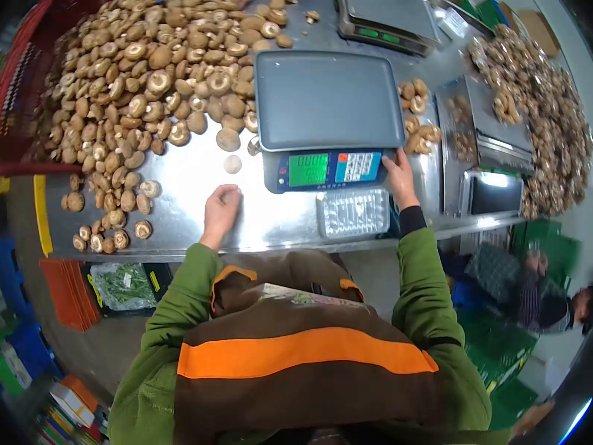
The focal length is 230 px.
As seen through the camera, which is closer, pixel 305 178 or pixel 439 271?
pixel 439 271

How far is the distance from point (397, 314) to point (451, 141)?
549 millimetres

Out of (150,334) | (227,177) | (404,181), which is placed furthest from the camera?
(227,177)

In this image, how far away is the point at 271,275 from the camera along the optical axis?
400 mm

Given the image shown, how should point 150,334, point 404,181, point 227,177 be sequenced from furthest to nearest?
point 227,177, point 404,181, point 150,334

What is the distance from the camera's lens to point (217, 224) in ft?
1.381

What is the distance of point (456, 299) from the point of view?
151.6 centimetres

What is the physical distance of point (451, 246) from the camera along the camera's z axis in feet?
5.222

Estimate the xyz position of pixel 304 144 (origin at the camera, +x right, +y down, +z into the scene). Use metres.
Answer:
(0.016, -0.158, 0.445)

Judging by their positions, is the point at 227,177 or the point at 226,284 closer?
the point at 226,284

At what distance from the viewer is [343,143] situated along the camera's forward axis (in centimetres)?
45.8

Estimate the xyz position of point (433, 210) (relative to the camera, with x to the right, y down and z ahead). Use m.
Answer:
(0.467, -0.038, 0.674)

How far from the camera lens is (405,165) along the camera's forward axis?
0.455 meters

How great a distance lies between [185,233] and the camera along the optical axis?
1.813ft

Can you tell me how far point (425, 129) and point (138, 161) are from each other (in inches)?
31.45

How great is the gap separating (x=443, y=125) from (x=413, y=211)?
1.304 feet

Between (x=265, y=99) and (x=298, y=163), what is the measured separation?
161 millimetres

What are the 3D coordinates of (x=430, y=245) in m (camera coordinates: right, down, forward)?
(0.253, 0.045, 0.373)

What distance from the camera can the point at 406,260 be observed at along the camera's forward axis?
398mm

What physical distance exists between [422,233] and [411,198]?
0.084 m

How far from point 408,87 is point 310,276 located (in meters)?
0.573

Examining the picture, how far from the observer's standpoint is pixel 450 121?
1.745 feet

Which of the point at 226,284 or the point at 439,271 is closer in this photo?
the point at 439,271
